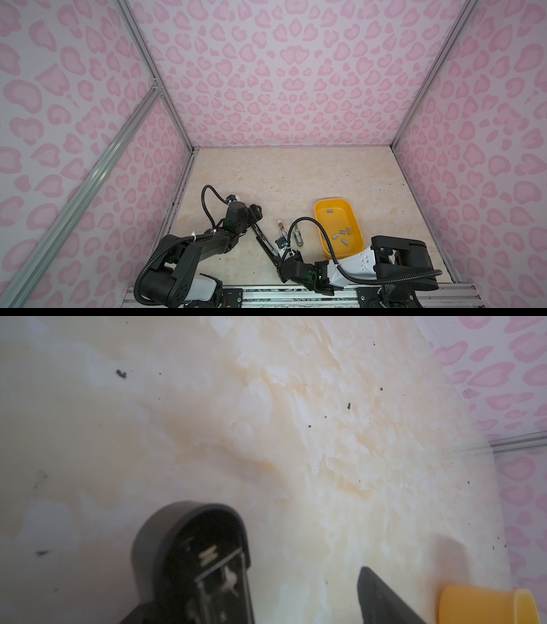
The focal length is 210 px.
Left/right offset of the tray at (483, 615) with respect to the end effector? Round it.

Right 22 centimetres.

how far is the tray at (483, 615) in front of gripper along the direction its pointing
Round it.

6 centimetres.

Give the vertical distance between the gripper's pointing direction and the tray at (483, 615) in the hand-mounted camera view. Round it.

Down 14 centimetres.

